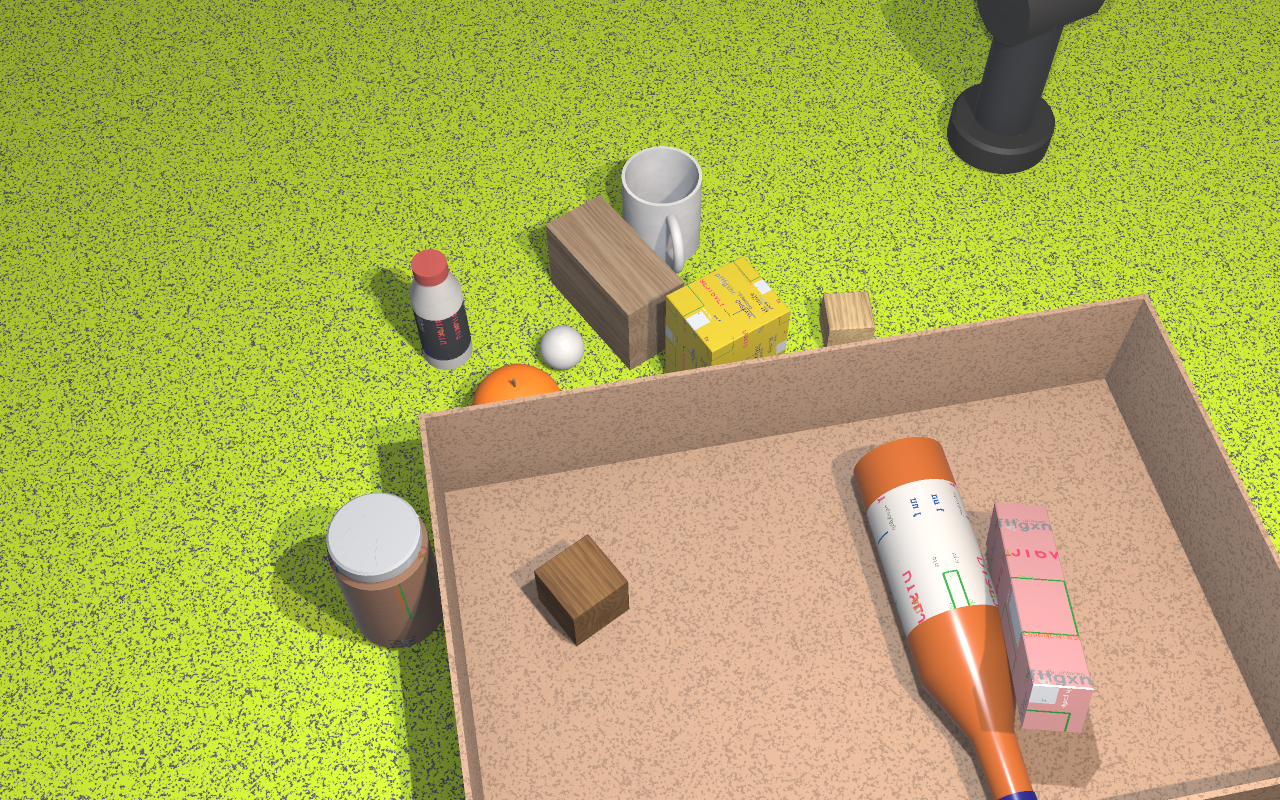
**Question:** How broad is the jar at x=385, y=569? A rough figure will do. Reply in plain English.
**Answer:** It measures about 7 cm.

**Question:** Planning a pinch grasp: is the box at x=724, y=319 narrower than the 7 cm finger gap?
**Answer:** no

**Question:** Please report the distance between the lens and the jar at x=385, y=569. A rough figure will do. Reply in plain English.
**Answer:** Its depth is about 97 cm.

